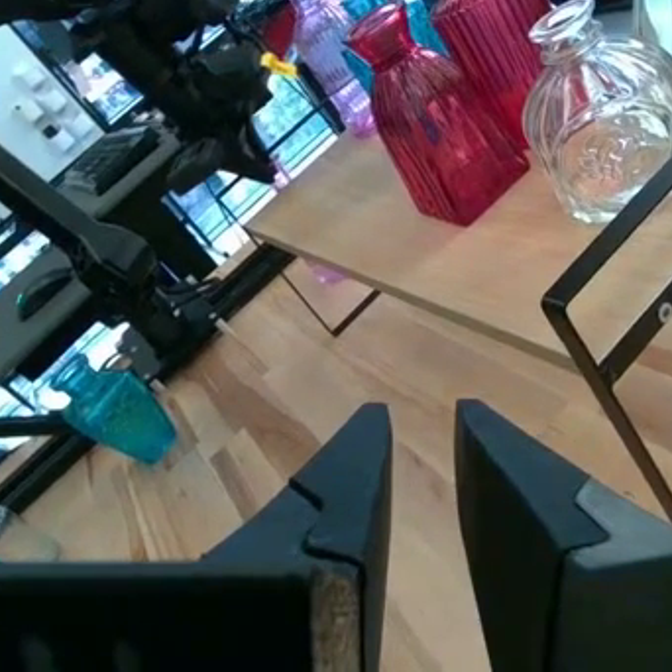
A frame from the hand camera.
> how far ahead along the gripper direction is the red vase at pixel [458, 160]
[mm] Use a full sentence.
To be level with the red vase at pixel [458, 160], the gripper must still advance 244 millimetres.
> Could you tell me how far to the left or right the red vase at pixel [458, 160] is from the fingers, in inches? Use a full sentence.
Laterally, the red vase at pixel [458, 160] lies away from the gripper tips by 1.6 inches to the right.
